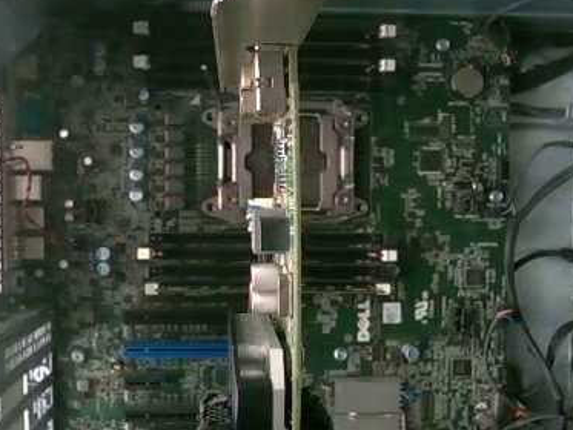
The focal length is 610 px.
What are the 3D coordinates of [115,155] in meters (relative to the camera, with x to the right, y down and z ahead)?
(-0.105, -0.036, 0.367)

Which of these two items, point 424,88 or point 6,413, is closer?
point 6,413

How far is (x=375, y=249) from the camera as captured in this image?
381 mm

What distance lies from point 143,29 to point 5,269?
0.160 metres

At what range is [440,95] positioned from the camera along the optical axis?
1.288 ft

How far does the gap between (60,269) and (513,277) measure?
0.931ft

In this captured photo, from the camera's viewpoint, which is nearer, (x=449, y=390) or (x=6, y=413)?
(x=6, y=413)

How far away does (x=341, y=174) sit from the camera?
38.0cm

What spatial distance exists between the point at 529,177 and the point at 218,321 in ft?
0.729

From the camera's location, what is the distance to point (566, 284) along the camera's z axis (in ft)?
1.363

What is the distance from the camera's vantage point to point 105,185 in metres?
0.367

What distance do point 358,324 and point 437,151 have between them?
12.0cm

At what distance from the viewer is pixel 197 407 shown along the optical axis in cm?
37.0

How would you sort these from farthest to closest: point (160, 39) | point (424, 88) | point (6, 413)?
1. point (424, 88)
2. point (160, 39)
3. point (6, 413)

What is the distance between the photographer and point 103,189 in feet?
1.203

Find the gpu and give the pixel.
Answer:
(268, 326)

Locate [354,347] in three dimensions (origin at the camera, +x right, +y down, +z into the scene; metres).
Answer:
(0.042, 0.085, 0.385)

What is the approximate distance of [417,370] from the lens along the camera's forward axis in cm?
38.9

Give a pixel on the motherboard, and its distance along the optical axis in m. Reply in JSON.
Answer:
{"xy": [421, 205], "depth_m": 0.391}
